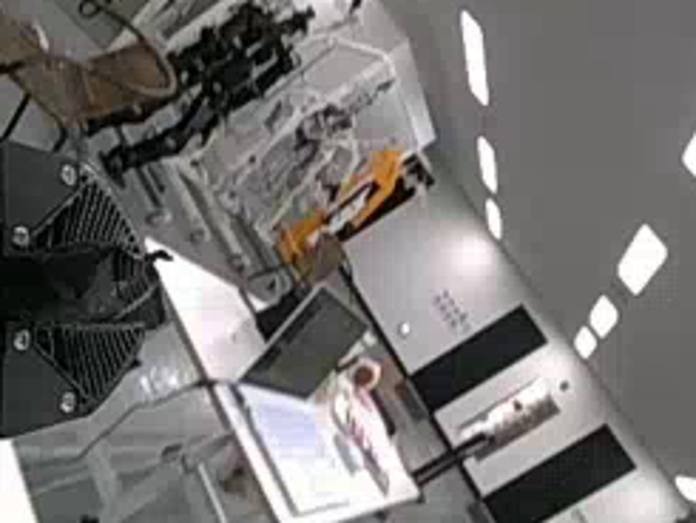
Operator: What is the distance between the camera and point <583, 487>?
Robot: 8.59 meters.
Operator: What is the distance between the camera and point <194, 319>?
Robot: 1.12 meters.
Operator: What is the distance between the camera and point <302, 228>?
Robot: 6.80 meters.
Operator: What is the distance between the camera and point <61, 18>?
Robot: 4.01 meters.
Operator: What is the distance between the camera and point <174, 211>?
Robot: 3.94 meters.
